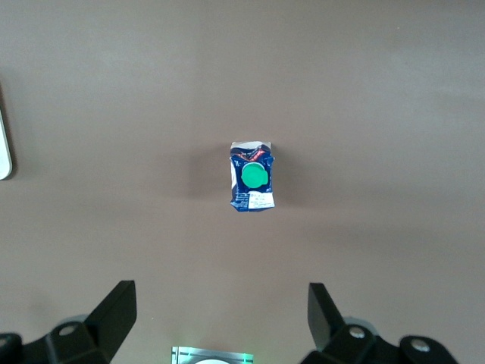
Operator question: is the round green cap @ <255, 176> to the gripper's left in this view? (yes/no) no
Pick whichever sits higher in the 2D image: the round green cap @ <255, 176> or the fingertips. The round green cap @ <255, 176> is higher in the 2D image.
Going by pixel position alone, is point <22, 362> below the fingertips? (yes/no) Yes.
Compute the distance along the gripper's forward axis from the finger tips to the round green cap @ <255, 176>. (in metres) Estimated 0.231 metres.
